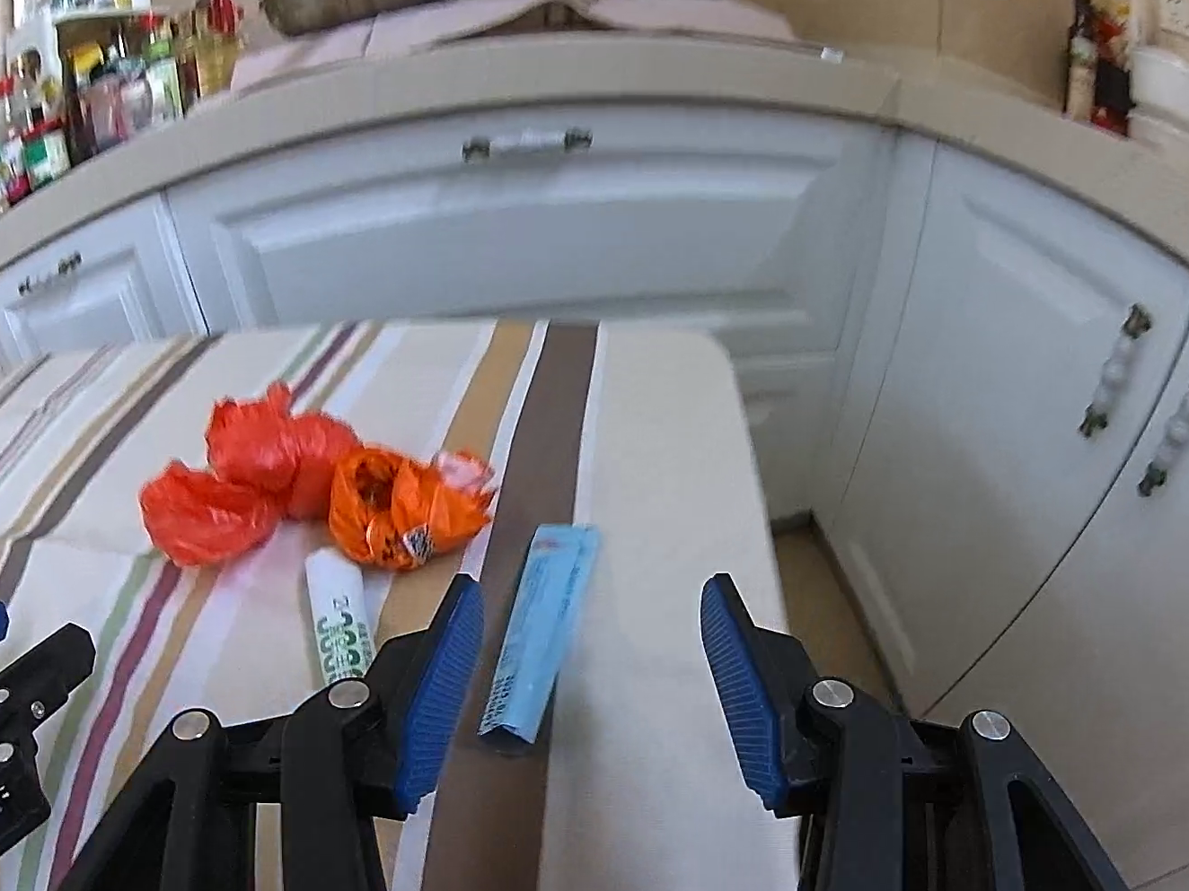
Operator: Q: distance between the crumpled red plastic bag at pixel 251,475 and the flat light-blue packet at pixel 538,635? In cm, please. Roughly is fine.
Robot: 12 cm
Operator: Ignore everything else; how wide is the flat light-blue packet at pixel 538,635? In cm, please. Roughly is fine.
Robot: 2 cm
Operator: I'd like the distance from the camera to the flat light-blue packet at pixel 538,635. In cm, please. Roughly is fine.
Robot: 15 cm
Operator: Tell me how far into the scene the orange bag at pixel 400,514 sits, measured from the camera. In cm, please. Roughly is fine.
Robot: 17 cm
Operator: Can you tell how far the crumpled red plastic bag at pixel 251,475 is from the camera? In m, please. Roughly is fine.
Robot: 0.17 m
